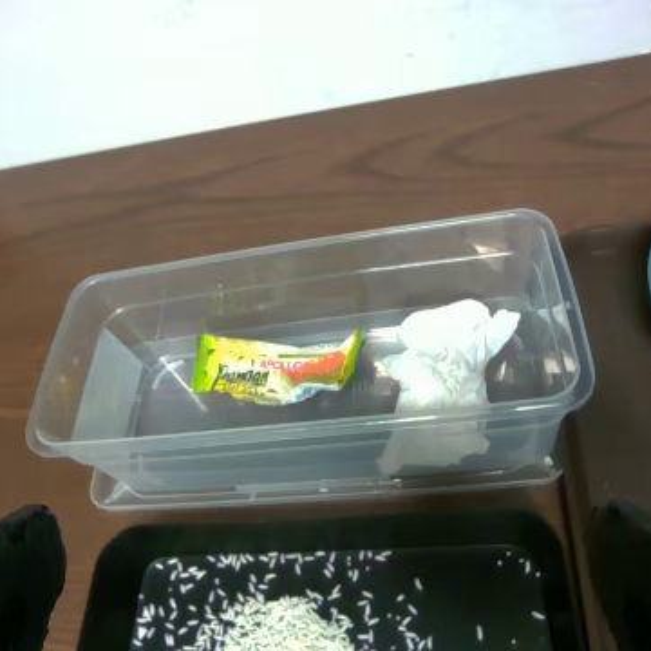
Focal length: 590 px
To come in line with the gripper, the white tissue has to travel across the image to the left.
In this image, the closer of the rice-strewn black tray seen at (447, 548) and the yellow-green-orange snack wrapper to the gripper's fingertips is the rice-strewn black tray.
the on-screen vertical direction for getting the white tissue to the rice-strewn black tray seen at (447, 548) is down
